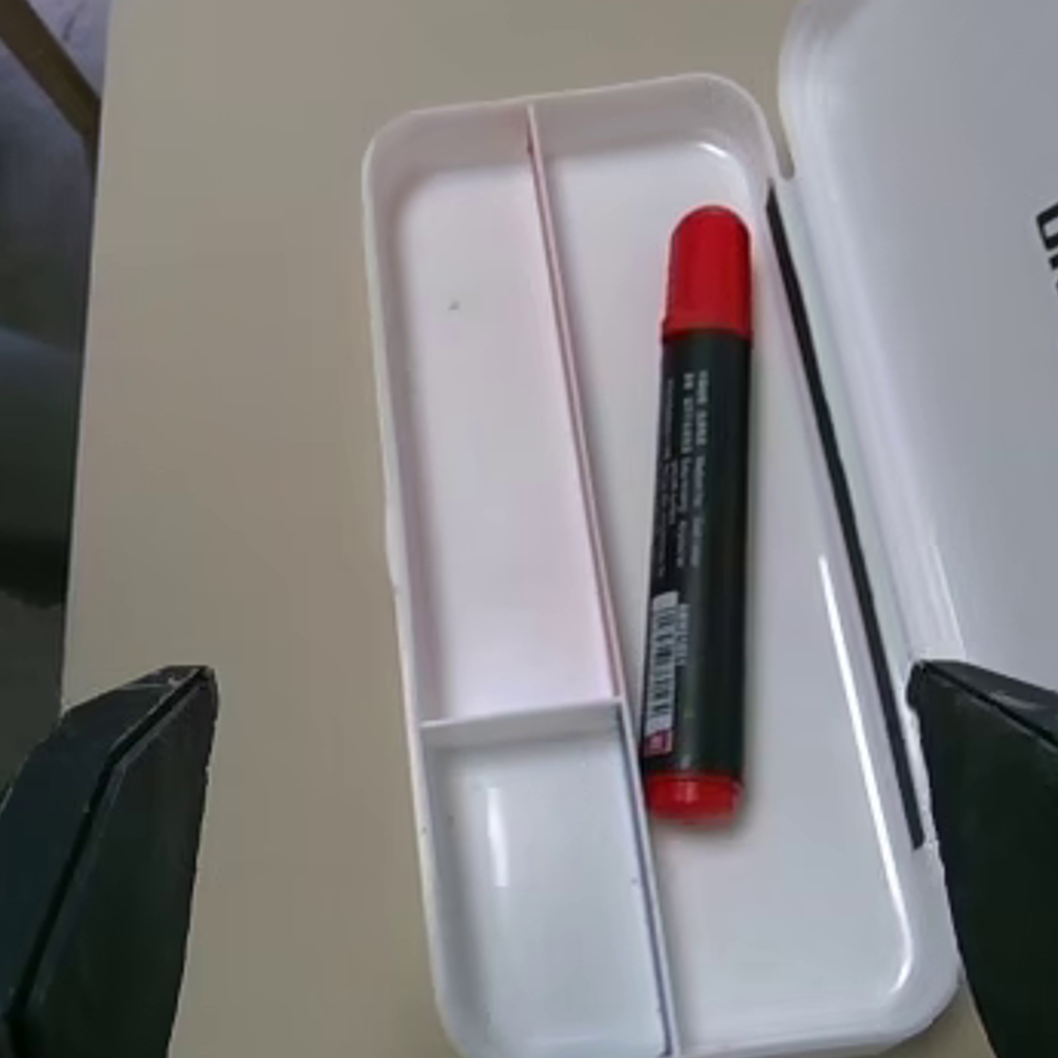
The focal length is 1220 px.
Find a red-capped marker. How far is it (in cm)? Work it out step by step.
Pixel: (700, 519)
Endpoints: (655, 515), (747, 518)
Apparent size = √((747 − 655)² + (518 − 515)²) = 92 px
Actual size ≈ 1.7 cm
Depth = focal length × actual size ÷ apparent size = 1220 × 1.7 ÷ 92 = 22.5 cm
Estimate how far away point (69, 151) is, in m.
1.293
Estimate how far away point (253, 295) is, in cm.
26.5
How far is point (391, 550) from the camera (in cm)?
23.5
